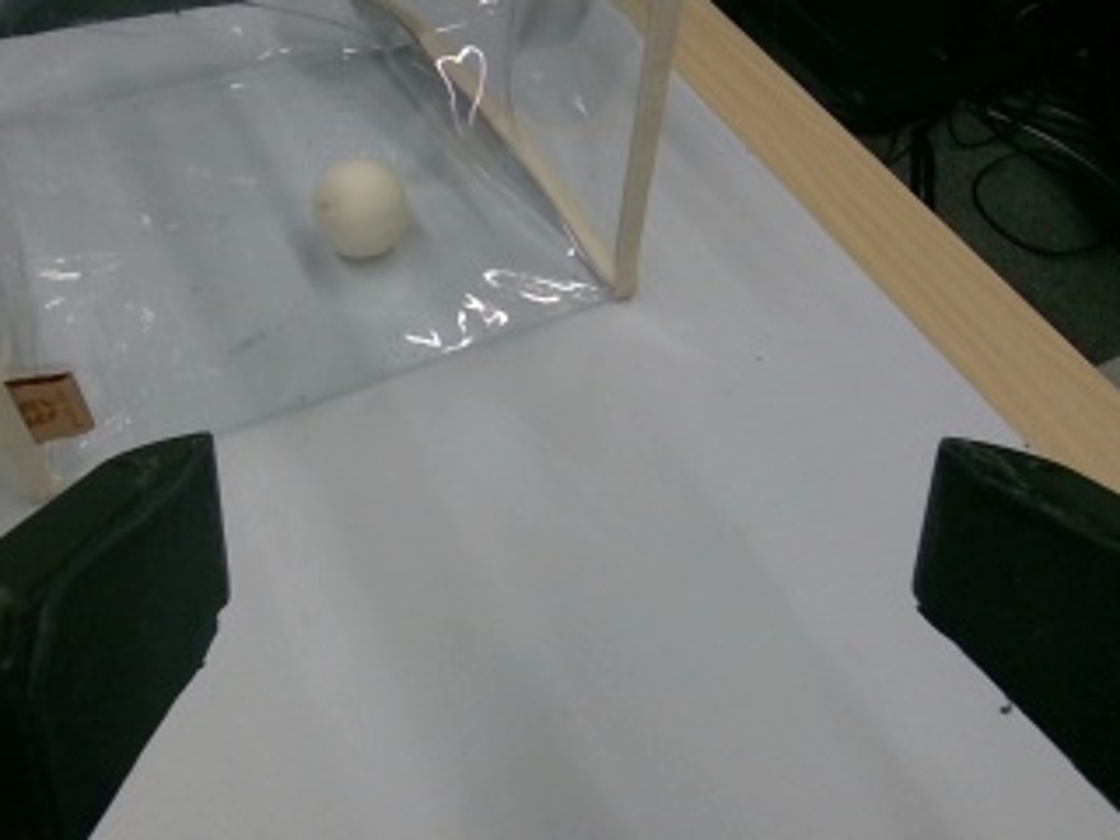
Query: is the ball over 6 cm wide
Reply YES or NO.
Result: NO
